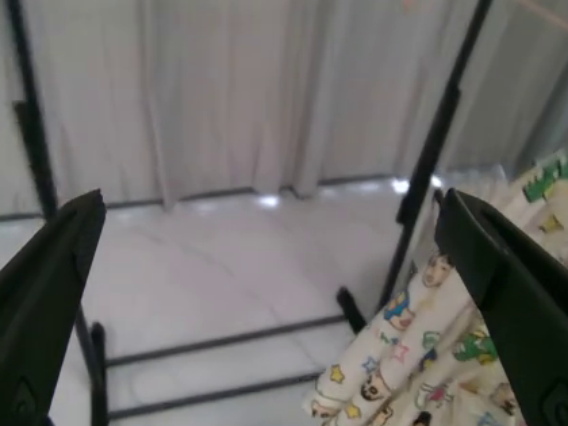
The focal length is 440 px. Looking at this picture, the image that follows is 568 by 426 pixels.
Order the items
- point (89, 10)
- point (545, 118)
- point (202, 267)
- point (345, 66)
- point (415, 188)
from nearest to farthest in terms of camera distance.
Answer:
point (415, 188) < point (89, 10) < point (202, 267) < point (345, 66) < point (545, 118)

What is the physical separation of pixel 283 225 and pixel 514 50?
1170 millimetres

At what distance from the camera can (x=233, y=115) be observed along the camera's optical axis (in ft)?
5.14

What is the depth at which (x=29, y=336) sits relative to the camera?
13.0 centimetres

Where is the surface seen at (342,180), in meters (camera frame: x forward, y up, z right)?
(1.902, 0.136, 0.246)

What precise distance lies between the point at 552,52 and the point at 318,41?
43.15 inches

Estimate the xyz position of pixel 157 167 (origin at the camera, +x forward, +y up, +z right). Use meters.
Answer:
(1.492, 0.160, -0.441)

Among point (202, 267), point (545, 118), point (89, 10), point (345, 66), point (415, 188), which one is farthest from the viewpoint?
point (545, 118)

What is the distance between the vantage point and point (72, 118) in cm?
134.0

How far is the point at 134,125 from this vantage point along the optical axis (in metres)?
1.43

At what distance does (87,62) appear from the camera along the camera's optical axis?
1263mm

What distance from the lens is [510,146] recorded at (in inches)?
85.19

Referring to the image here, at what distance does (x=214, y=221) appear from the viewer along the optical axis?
1.59 m

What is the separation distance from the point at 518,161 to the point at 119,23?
1.86 meters

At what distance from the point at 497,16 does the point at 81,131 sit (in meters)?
1.54

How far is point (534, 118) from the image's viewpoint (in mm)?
2088

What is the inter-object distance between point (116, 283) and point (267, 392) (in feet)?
1.82

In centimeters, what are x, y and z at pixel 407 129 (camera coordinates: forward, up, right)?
(185.2, 34.2, 50.0)

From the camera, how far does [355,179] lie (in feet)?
6.32

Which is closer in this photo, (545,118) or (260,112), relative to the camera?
(260,112)

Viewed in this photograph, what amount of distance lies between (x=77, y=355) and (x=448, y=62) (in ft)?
5.29

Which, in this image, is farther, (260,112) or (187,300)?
(260,112)
